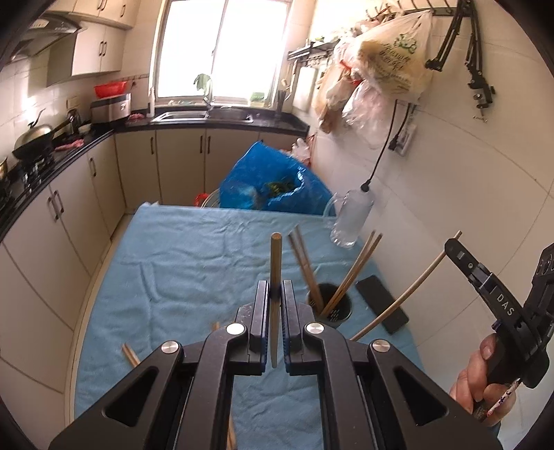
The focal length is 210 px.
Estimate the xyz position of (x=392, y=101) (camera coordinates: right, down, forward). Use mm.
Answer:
(408, -450, 551)

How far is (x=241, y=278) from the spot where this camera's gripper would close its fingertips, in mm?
341

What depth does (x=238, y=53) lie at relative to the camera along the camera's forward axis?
1.396 meters

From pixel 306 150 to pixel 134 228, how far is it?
3.497ft

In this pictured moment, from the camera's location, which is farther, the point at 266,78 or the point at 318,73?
the point at 266,78

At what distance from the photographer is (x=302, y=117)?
1492 mm

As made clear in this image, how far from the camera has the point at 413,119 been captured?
503 mm

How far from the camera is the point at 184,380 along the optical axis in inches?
2.23

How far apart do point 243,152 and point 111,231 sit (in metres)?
1.183

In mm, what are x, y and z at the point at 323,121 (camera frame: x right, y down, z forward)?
(260, -589, 1008)

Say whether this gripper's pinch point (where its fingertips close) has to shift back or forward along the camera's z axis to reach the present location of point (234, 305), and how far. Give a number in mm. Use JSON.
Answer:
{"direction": "forward", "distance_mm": 271}

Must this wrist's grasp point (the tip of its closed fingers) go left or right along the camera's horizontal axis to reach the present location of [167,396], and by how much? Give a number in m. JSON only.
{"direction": "left", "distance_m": 0.032}

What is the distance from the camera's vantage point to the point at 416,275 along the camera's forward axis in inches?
20.94

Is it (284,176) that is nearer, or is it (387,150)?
(387,150)

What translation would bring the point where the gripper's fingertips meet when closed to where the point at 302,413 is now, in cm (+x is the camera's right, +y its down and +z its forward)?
(4.5, 26.4, 12.1)

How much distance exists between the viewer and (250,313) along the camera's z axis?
0.301 ft

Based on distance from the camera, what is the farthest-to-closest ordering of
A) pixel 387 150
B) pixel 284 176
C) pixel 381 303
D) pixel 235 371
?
pixel 284 176 → pixel 387 150 → pixel 381 303 → pixel 235 371

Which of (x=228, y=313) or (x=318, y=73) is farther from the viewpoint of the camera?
(x=318, y=73)

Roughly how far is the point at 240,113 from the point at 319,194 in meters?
1.023

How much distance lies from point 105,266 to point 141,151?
2.849ft

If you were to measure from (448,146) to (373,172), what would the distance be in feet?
1.105

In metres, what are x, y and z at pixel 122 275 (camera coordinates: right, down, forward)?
(-0.342, 0.097, 0.382)

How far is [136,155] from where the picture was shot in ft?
4.141

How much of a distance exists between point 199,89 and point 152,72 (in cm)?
59.3

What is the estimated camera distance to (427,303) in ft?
1.555

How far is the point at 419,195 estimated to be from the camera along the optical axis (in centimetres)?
52.6

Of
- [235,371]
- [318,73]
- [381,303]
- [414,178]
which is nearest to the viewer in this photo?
[235,371]
